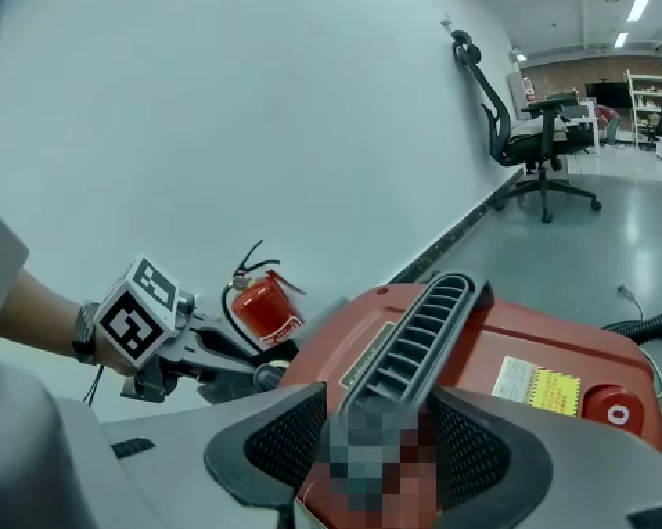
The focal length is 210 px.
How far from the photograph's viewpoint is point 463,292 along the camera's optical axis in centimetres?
9.6

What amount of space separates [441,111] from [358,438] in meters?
1.254

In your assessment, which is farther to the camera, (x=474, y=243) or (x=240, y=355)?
(x=474, y=243)

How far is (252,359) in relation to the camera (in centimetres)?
26.3

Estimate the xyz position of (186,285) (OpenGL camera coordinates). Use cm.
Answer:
(-37.8, -4.8, -50.8)

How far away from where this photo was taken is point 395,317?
156 mm

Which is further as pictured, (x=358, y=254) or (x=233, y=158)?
(x=358, y=254)

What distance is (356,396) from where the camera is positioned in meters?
0.084

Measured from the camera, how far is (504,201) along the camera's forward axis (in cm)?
118.3

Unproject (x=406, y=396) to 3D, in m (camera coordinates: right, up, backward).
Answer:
(0.030, -0.057, -0.075)

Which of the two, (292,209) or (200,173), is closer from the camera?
(200,173)

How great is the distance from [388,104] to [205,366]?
95.4cm

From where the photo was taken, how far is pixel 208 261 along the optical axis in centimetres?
53.1

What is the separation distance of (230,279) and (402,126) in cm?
83.3

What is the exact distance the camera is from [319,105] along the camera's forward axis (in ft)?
1.949

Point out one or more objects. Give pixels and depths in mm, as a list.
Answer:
- black ribbed handle [409,328]: 99 mm

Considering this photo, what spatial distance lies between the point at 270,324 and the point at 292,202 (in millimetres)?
345

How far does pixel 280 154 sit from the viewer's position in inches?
22.62
